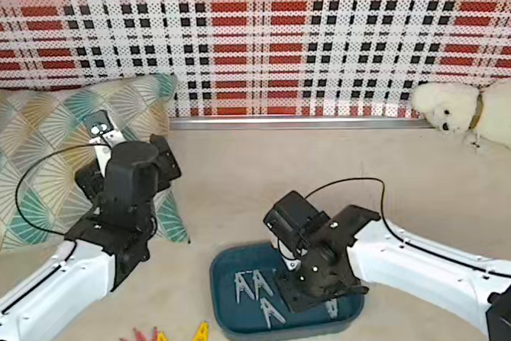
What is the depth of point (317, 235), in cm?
66.2
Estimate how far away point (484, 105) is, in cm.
116.4
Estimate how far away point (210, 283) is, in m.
0.925
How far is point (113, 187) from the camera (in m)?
0.661
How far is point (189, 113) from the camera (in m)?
1.295
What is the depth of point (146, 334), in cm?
92.3
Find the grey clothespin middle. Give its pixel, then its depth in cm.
(270, 312), 94.4 cm
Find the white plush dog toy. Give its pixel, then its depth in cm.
(508, 114), 116.0 cm
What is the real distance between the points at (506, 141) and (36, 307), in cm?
100.6
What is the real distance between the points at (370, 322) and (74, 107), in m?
0.651
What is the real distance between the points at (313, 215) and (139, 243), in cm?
22.8
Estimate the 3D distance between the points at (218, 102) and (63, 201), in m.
0.476
